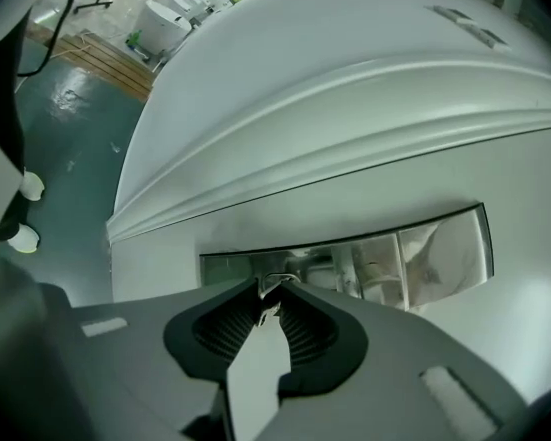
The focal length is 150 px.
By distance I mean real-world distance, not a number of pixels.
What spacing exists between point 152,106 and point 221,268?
720mm

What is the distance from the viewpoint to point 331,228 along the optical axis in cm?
12.8

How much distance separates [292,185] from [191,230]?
0.551 ft

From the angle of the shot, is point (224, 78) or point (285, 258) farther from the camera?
point (224, 78)

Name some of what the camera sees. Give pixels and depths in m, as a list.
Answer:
- plate [376, 259]: 0.104 m
- small key [273, 279]: 0.143 m

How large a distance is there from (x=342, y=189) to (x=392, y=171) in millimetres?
48

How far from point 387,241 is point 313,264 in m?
0.063

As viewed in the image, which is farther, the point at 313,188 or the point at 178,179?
the point at 178,179

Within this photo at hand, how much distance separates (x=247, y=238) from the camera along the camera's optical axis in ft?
0.544

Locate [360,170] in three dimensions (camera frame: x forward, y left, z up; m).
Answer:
(0.122, -0.077, 0.044)

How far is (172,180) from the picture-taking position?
0.238 m

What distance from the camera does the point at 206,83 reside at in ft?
0.841

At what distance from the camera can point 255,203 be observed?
0.546 feet

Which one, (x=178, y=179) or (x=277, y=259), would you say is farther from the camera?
(x=178, y=179)

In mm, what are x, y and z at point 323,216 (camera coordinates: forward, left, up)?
(132, -43, 3)

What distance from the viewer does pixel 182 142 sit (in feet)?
0.796

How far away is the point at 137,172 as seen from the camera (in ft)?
1.140

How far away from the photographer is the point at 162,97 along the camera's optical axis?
1.224 ft
